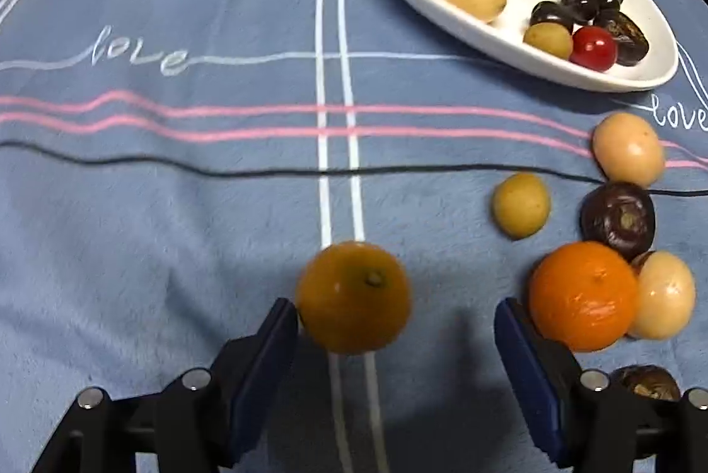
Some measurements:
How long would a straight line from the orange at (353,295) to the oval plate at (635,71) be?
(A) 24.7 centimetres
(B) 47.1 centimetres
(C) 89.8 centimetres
A
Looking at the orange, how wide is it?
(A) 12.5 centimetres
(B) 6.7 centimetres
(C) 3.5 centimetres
C
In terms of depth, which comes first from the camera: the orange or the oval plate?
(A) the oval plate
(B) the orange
B
